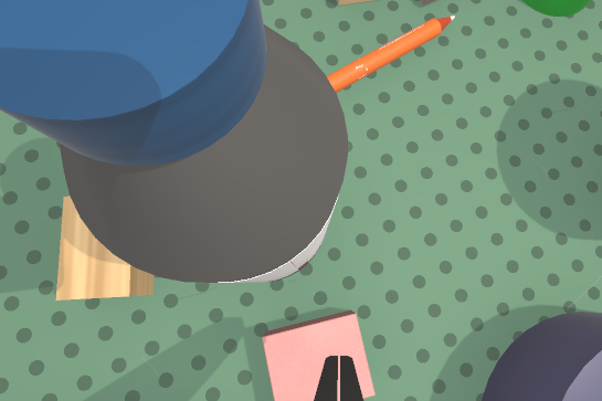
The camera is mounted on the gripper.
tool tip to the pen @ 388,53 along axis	12.2 cm
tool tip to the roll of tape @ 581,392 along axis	1.5 cm
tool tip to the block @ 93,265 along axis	4.6 cm
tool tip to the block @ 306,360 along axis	3.6 cm
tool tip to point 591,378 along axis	1.8 cm
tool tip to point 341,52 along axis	13.1 cm
